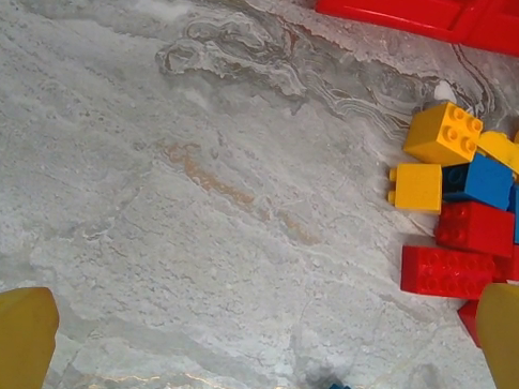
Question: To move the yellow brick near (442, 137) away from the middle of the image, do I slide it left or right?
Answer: right

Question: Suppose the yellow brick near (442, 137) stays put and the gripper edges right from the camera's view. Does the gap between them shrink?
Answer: yes

